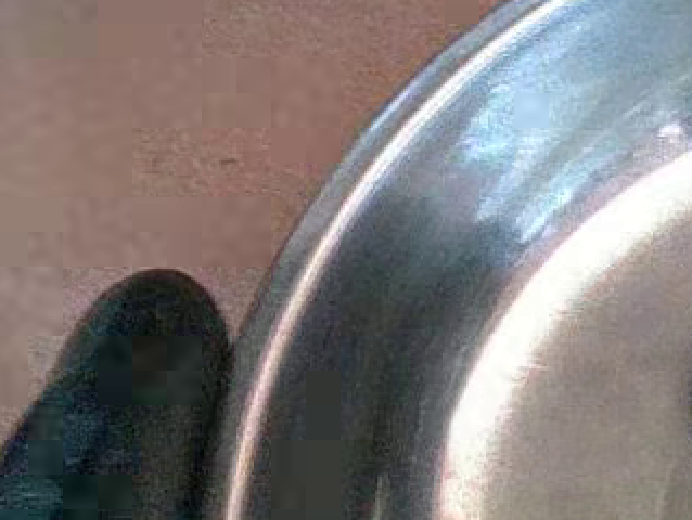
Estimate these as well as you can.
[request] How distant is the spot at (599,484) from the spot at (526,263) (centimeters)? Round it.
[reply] My estimate is 3 cm.
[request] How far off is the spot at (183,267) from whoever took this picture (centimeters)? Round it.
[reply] Around 15 cm.
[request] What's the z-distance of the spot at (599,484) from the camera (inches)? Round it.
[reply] Maybe 4 in.
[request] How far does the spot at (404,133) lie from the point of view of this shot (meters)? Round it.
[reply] Somewhere near 0.11 m.
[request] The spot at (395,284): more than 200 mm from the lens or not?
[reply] No
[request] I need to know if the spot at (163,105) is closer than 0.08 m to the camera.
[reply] No
